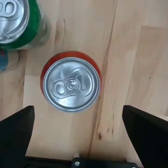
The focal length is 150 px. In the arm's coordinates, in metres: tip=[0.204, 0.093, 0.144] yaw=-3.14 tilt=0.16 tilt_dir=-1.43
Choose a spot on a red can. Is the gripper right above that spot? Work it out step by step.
Red can: at (71, 86)
Going straight down, the gripper lands at: (79, 97)
Offset right in the image ≈ -0.008 m
Offset up in the image ≈ 0.010 m
Image right, in the arm's axes = (cos(yaw), sin(yaw)) = (cos(-3.14), sin(-3.14)) = (-1.000, -0.002)
Image up, in the arm's axes = (-sin(yaw), cos(yaw)) = (0.002, -1.000)
Move = offset right × image right + offset up × image up = -0.008 × (-1.000, -0.002) + 0.010 × (0.002, -1.000) = (0.008, -0.010) m
New position = tip + move = (0.204, 0.093) + (0.008, -0.010) = (0.212, 0.083) m
Length of the move = √(0.008² + (-0.010)²) = 0.013 m
Lined up (within 0.02 m)? 0.013 < 0.02, so yes
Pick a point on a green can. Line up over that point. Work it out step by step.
Green can: at (7, 19)
Going straight down, the gripper lands at: (79, 97)
Offset right in the image ≈ -0.061 m
Offset up in the image ≈ 0.068 m
Image right, in the arm's axes = (cos(yaw), sin(yaw)) = (cos(-3.14), sin(-3.14)) = (-1.000, -0.002)
Image up, in the arm's axes = (-sin(yaw), cos(yaw)) = (0.002, -1.000)
Move = offset right × image right + offset up × image up = -0.061 × (-1.000, -0.002) + 0.068 × (0.002, -1.000) = (0.061, -0.068) m
New position = tip + move = (0.204, 0.093) + (0.061, -0.068) = (0.265, 0.025) m
Length of the move = √(0.061² + (-0.068)²) = 0.091 m
Lined up already (within 0.02 m)? 0.091 ≥ 0.02, so no
